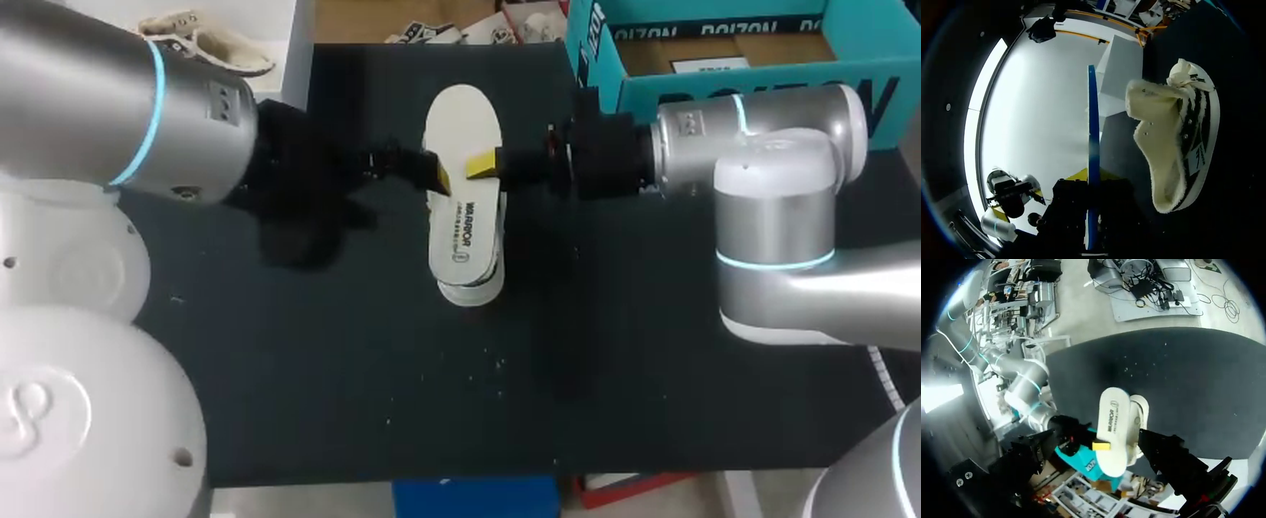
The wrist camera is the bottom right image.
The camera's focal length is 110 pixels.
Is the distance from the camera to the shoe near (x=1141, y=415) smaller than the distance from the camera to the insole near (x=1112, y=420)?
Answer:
no
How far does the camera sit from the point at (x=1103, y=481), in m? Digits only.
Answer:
1.465
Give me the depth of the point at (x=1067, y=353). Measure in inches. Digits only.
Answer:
18.8
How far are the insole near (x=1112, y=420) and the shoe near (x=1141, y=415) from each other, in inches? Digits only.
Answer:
5.1
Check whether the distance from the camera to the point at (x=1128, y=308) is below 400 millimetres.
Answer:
no
